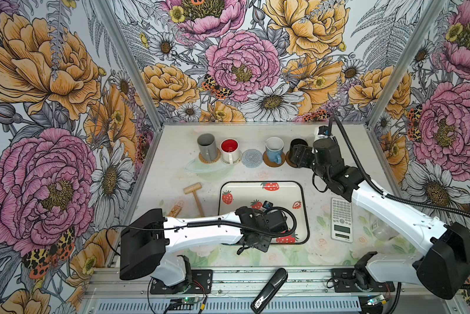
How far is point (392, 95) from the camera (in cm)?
110.5
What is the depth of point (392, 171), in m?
1.10
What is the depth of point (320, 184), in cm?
100.6
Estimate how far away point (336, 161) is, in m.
0.60
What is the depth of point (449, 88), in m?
0.78
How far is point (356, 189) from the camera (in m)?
0.54
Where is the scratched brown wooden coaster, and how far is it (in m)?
(287, 156), 1.089 m
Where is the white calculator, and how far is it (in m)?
(342, 225), 0.865 m
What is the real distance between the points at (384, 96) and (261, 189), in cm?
77.5
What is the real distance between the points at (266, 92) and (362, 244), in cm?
78.8
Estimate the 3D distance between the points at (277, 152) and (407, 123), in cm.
59.7
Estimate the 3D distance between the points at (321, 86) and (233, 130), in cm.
51.0
